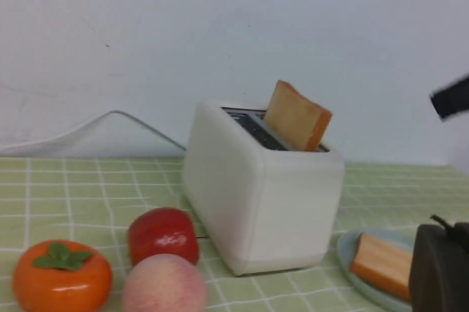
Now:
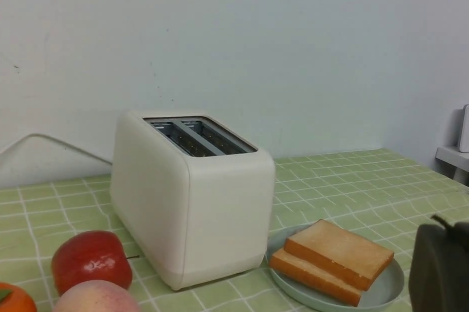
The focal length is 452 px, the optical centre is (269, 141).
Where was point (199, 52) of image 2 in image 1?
[277, 49]
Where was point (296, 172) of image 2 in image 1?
[357, 177]
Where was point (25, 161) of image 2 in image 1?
[105, 136]
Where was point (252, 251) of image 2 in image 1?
[313, 249]
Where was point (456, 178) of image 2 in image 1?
out of view
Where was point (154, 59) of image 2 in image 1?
[233, 51]
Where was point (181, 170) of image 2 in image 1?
[255, 160]
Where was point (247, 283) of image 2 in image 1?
[305, 279]
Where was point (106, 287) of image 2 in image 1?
[179, 262]
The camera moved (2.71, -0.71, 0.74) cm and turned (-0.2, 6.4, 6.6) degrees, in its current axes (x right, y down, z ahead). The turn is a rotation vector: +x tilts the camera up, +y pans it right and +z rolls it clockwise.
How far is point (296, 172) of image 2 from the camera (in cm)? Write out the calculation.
In image 1: (357, 177)
Lens distortion: small
Without the rotation = (357, 177) rotated by (0.2, -6.4, -6.6) degrees = (309, 168)
Parallax in x = 309 - 296 = 13 px
Pixels from centre = 309 - 269 = 40 px
Depth = (focal length * move right - pixels from centre * move ahead) / parallax = (452 * 2.71 - 40 * 0.74) / 13 = (1224.92 - 29.6) / 13 = 1195.32 / 13 = 91.9 cm
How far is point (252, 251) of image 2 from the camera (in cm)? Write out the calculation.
In image 1: (313, 249)
Lens distortion: small
Without the rotation = (313, 249) rotated by (0.2, -6.4, -6.6) degrees = (274, 244)
Parallax in x = 274 - 252 = 22 px
Pixels from centre = 274 - 269 = 5 px
Depth = (focal length * move right - pixels from centre * move ahead) / parallax = (452 * 2.71 - 5 * 0.74) / 22 = (1224.92 - 3.7) / 22 = 1221.22 / 22 = 55.5 cm
